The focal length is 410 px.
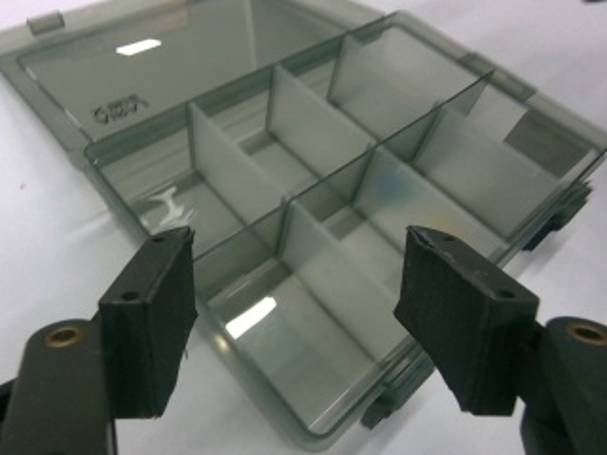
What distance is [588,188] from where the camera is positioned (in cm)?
19.2

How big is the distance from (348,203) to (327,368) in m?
0.08

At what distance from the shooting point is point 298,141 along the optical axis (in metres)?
0.21

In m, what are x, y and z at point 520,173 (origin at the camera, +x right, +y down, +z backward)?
(0.096, -0.024, -0.190)

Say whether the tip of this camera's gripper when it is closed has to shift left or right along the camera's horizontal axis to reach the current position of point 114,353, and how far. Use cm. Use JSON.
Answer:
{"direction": "left", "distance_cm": 3.0}

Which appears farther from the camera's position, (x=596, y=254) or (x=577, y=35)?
(x=577, y=35)

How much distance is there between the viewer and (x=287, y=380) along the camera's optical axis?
154 mm

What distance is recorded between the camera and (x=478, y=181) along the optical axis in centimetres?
20.6

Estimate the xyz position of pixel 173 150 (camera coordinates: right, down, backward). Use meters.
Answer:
(-0.062, -0.036, -0.191)

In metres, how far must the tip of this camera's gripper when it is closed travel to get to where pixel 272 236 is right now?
0.05

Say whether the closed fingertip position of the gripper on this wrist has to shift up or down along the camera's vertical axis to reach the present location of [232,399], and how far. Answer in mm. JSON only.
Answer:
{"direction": "down", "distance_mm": 55}

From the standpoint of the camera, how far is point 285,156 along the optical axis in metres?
0.22

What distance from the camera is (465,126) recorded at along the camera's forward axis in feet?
0.65

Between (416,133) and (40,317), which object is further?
(416,133)

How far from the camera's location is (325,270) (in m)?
0.16

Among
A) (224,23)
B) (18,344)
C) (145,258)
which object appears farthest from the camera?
(224,23)

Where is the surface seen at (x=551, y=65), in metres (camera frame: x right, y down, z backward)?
(0.183, -0.121, -0.322)

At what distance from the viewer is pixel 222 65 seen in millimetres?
253

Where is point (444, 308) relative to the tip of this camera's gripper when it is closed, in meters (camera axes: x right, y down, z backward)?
(0.028, 0.008, 0.029)

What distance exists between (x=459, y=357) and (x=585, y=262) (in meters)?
0.18

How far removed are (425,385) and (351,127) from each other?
0.358 ft

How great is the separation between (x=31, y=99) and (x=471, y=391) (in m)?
0.23

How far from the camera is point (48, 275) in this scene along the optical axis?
0.16m

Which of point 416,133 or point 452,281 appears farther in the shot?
point 416,133

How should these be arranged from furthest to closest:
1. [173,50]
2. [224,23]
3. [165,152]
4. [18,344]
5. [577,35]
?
[577,35], [224,23], [173,50], [165,152], [18,344]

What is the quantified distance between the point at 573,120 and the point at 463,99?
5.2 cm

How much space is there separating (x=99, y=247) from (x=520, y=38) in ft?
1.13
